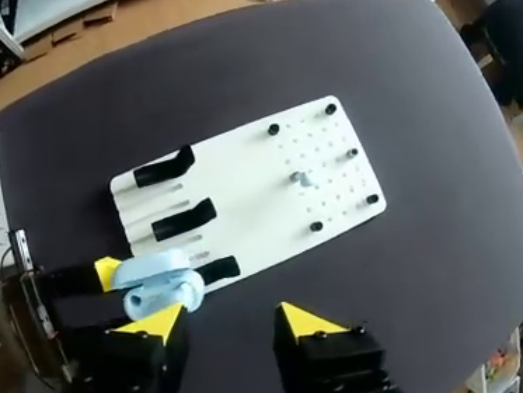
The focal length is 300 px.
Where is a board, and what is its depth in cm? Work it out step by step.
Pixel: (272, 205)
Edges: (220, 135), (275, 264)
Span in pixels = √((275 - 220)² + (264 - 135)²) = 140 px
True span ≈ 15.8 cm
Distance = focal length × true span / span in pixels = 300 × 15.8 / 140 = 33.9 cm
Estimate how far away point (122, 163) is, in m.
0.332
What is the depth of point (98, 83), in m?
0.345
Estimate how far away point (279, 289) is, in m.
0.322
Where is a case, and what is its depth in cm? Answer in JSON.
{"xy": [160, 285], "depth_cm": 16.7}
